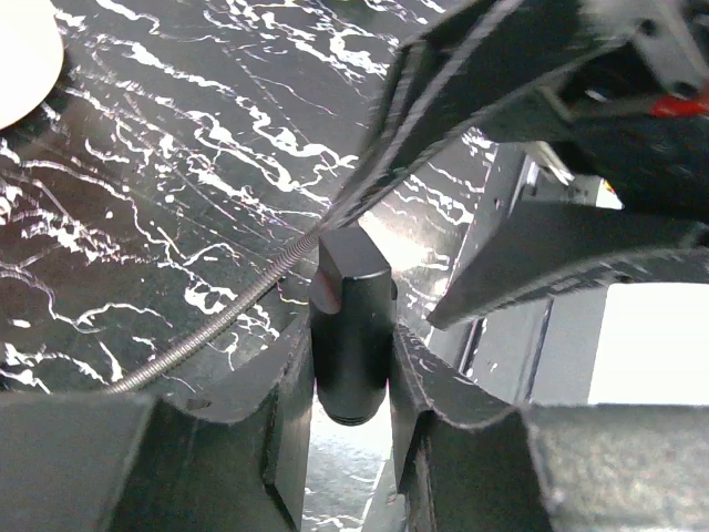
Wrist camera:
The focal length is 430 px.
If you measured from the camera, would the black cylindrical fitting at x=352, y=327 or the thin ribbed hose at x=211, y=333 be closer?
A) the black cylindrical fitting
B) the thin ribbed hose

A) the black cylindrical fitting

Ranking the surface at x=245, y=130 and the surface at x=381, y=425 by distance from the camera, which comes out farther?
A) the surface at x=381, y=425
B) the surface at x=245, y=130

B) the surface at x=245, y=130

Can you tell me which is farther away, the surface at x=23, y=151 or the surface at x=589, y=21?
A) the surface at x=23, y=151
B) the surface at x=589, y=21

A) the surface at x=23, y=151

Depth estimate for the surface at x=502, y=333, please.
A) 401 mm
B) 233 mm
C) 135 mm
D) 690 mm

A) 401 mm

Could you figure out which of the surface at x=4, y=180 and the surface at x=163, y=22 is farther away?
A) the surface at x=163, y=22
B) the surface at x=4, y=180

A) the surface at x=163, y=22

The surface at x=23, y=151 from the black cylindrical fitting at x=352, y=327, distance?
A) 1253 mm
B) 689 mm
C) 209 mm
D) 379 mm

D) 379 mm

